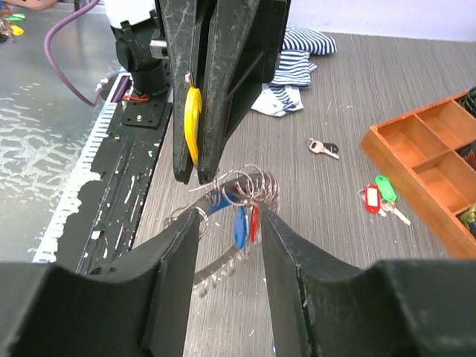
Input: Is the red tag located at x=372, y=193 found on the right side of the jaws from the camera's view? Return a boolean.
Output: true
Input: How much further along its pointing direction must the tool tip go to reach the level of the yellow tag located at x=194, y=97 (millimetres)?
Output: 16 mm
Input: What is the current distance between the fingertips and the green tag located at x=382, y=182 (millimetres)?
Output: 400 mm
